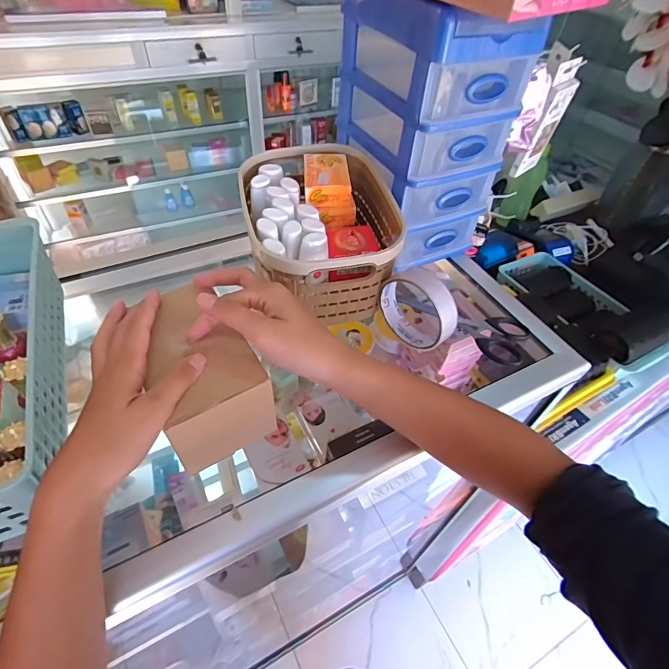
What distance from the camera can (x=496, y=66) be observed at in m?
0.436

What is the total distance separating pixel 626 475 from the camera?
148.0cm

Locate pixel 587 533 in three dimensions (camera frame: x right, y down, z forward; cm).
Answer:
(18.3, 14.3, 29.8)

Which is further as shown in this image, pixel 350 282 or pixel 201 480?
pixel 201 480

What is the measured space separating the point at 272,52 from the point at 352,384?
1.618m

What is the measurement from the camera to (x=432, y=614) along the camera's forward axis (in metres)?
1.168

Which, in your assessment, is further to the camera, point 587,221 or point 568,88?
point 587,221

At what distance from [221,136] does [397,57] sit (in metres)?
1.444

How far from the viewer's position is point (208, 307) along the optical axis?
0.305 m

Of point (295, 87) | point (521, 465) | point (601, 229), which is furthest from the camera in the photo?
point (295, 87)

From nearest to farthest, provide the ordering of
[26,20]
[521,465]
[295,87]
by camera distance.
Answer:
[521,465] → [26,20] → [295,87]

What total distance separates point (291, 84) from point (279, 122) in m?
0.163

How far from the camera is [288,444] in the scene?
1.900ft

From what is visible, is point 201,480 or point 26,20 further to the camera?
point 26,20

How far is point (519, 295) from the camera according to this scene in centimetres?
77.8

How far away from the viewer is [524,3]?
292 mm

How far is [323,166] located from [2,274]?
1.167ft

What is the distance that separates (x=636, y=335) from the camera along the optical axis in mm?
694

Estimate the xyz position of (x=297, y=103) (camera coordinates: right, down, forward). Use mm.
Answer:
(-154, -958, 1710)

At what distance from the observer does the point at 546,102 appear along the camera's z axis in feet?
1.717

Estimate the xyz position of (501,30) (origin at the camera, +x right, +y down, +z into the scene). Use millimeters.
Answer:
(149, -270, 367)

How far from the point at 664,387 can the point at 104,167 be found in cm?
184.9

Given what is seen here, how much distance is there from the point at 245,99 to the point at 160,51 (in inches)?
12.33
